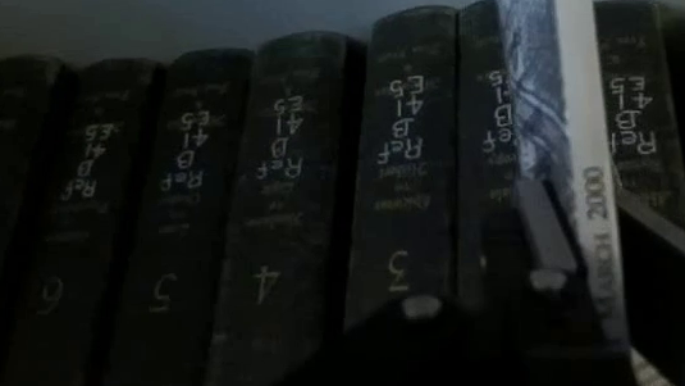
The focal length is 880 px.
> I need to know if the surface at x=193, y=325 is closer than 30 centimeters to the camera. Answer yes or no.
no
> So how far is the surface at x=400, y=148 from the surface at x=466, y=89 in cm? Leave out the unit.
3.9
> How far away does the surface at x=405, y=239 sit from the point where this was shot in cm? Leave out the unit.
34.8
